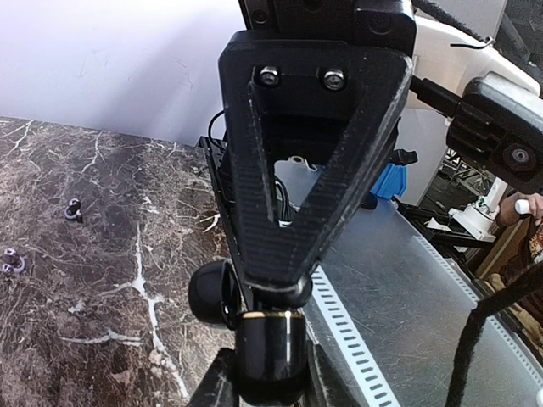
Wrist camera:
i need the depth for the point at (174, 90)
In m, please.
approx. 0.62 metres
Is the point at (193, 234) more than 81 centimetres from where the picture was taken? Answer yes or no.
no
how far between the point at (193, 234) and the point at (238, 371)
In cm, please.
approx. 31 centimetres
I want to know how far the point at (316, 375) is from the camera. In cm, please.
approx. 7 centimetres
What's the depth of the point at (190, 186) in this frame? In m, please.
approx. 0.47 metres
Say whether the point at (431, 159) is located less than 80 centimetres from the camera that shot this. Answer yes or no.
no
